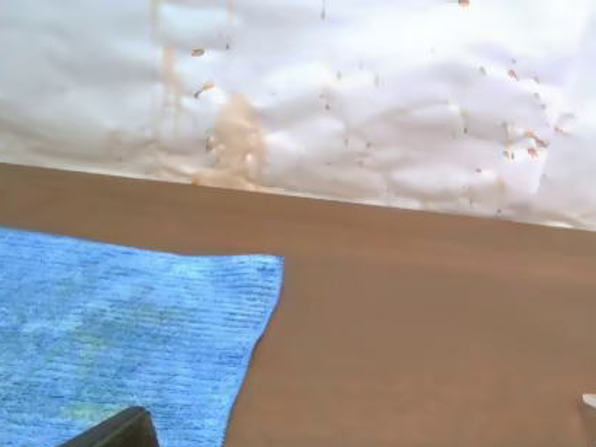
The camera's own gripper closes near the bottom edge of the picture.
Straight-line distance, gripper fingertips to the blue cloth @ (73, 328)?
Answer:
329 millimeters
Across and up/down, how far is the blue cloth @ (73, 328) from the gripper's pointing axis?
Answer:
left 230 millimeters / down 122 millimeters
